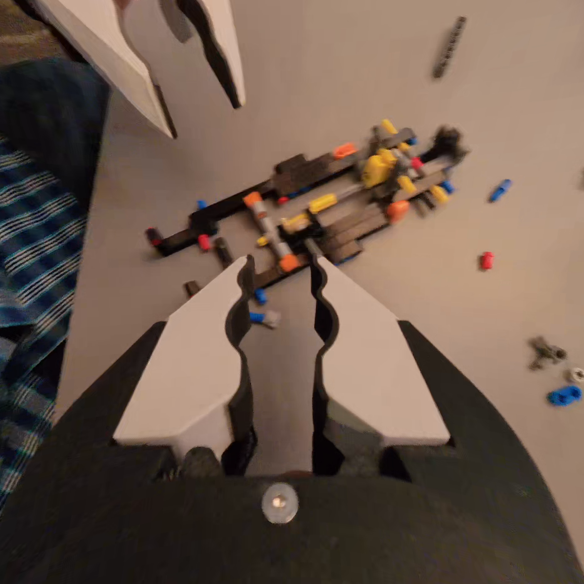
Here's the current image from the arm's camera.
Which has the larger distance to the camera, the surface at (17, 56) or the surface at (370, 163)? Answer: The surface at (17, 56)
Can you tell how far the surface at (10, 26) is from the camera? In centimeters, please. Answer: 121.8 centimetres
Is distance camera to the surface at (543, 268) smaller than 35 centimetres? Reply YES or NO. Answer: YES
Between the surface at (522, 398) and the surface at (201, 499), which is nearer the lens? Answer: The surface at (201, 499)
How far away does the surface at (238, 201) sit from the point where this was shot? In centimeters, please. Answer: 19.8 centimetres
How far does the surface at (543, 268) sit from the surface at (370, 163)? In centimeters, please. Answer: 12.3 centimetres
